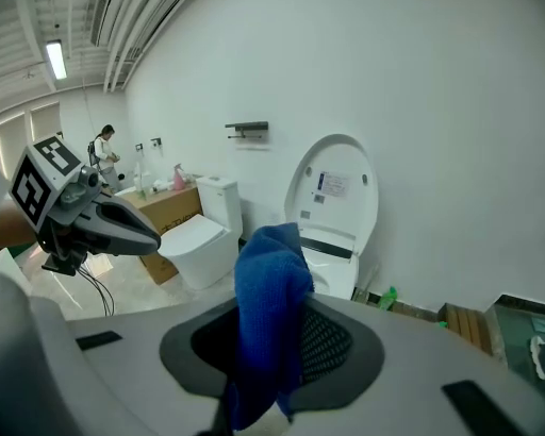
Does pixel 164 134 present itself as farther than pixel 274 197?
Yes

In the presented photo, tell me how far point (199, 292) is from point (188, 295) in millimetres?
85

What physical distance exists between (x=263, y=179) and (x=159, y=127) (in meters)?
1.893

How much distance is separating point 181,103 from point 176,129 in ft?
1.030

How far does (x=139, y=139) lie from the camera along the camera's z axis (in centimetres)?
244.9

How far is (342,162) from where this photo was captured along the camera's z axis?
0.692m

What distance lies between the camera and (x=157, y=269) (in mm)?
1102

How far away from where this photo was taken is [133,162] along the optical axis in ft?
10.047

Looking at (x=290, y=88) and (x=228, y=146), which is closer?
(x=290, y=88)

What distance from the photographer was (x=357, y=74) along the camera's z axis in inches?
20.98

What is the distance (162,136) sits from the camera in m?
1.791

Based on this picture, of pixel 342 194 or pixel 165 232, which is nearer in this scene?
pixel 342 194

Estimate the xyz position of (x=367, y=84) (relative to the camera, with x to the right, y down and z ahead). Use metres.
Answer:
(0.427, -0.601, 0.529)

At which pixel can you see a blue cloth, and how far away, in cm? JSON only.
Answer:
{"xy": [268, 308], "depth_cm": 7.0}

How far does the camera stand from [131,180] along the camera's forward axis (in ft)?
9.037

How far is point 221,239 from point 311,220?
63.3cm

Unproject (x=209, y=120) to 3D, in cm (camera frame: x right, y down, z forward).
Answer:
(-53.6, -81.5, 118.0)

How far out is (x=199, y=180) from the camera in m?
1.153
